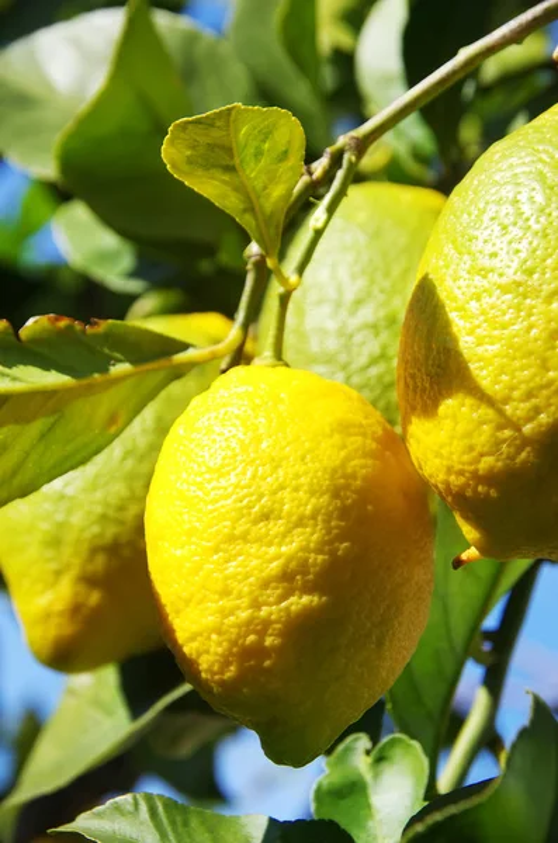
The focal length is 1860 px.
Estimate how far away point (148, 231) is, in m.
0.60
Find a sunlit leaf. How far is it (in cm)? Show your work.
Location: (191, 825)
Edges: (56, 831), (349, 839)
Size in pixels = √((349 − 56)² + (839 − 831)²) = 293 px
True size ≈ 6.6 cm
Depth = focal length × true size ÷ size in pixels = 1860 × 6.6 ÷ 293 = 41.9 cm
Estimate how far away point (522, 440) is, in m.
0.37
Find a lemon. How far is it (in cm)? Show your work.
Location: (290, 554)
Edges: (270, 368), (309, 759)
Size in pixels = √((309 − 270)² + (759 − 368)²) = 393 px
True size ≈ 8.5 cm
Depth = focal length × true size ÷ size in pixels = 1860 × 8.5 ÷ 393 = 40.2 cm
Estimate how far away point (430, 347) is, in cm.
39.1
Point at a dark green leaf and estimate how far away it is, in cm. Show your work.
Location: (446, 635)
Edges: (432, 773), (451, 514)
Size in pixels = √((451 − 432)² + (773 − 514)²) = 260 px
True size ≈ 7.0 cm
Depth = focal length × true size ÷ size in pixels = 1860 × 7.0 ÷ 260 = 50.1 cm
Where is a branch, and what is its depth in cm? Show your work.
Location: (489, 686)
Edges: (444, 793), (537, 559)
Size in pixels = √((537 − 444)² + (793 − 559)²) = 252 px
True size ≈ 6.7 cm
Depth = focal length × true size ÷ size in pixels = 1860 × 6.7 ÷ 252 = 49.5 cm
